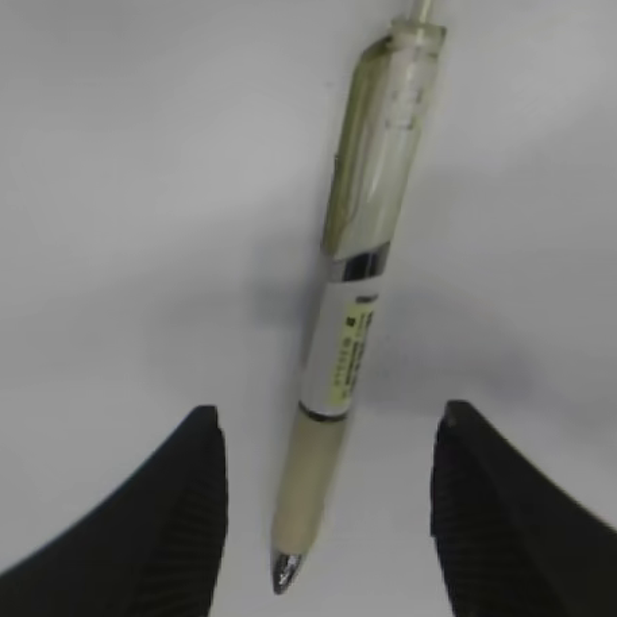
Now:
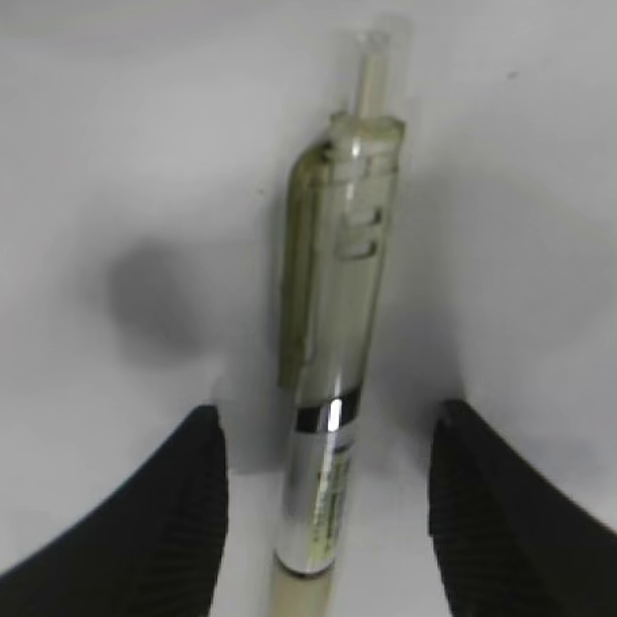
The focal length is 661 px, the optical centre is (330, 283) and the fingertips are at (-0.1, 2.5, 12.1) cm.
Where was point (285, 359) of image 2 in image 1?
[328, 230]
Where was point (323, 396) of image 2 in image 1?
[359, 247]
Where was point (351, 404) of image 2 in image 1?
[379, 261]
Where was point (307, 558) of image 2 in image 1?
[327, 399]
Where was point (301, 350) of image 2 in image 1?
[345, 210]
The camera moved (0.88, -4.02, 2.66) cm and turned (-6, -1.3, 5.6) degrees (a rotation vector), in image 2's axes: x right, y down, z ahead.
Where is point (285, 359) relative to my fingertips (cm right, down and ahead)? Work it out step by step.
Match in image 1: (328, 230)
Lens distortion: small
With the camera's turn undone = (328, 230) rotated by (6, 1.3, -5.6) degrees = (334, 159)
Shift in y = 159 − 359 = -200 px
Pixels from centre = 159 − 283 = -124 px
Depth = (focal length × move down − pixels from centre × move ahead) ÷ shift = (661 × (-4.02) − (-124) × 2.66) ÷ (-200) = (-2657.22 − (-329.84)) ÷ (-200) = -2327.38 ÷ (-200) = 11.6 cm
Right of the camera = (x − centre x) × depth ÷ focal length = (285 − 330) × 11.6 ÷ 661 = -0.8 cm
Down from the camera = (y − centre y) × depth ÷ focal length = (359 − 283) × 11.6 ÷ 661 = 1.3 cm
Offset = (right, down, depth) − fingertips = (-0.8, 1.3, 11.6) − (-0.1, 2.5, 12.1) = (-0.7, -1.2, -0.5) cm
Would closing now pinch that exact spot? maybe
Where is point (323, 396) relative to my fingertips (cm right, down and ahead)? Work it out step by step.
Match in image 1: (359, 247)
Lens distortion: small
With the camera's turn undone = (359, 247) rotated by (6, 1.3, -5.6) degrees = (367, 173)
Shift in y = 173 − 396 = -223 px
Pixels from centre = 173 − 283 = -110 px
Depth = (focal length × move down − pixels from centre × move ahead) ÷ shift = (661 × (-4.02) − (-110) × 2.66) ÷ (-223) = (-2657.22 − (-292.6)) ÷ (-223) = -2364.62 ÷ (-223) = 10.6 cm
Right of the camera = (x − centre x) × depth ÷ focal length = (323 − 330) × 10.6 ÷ 661 = -0.1 cm
Down from the camera = (y − centre y) × depth ÷ focal length = (396 − 283) × 10.6 ÷ 661 = 1.8 cm
Offset = (right, down, depth) − fingertips = (-0.1, 1.8, 10.6) − (-0.1, 2.5, 12.1) = (0.0, -0.7, -1.5) cm
Would closing now pinch that exact spot? maybe
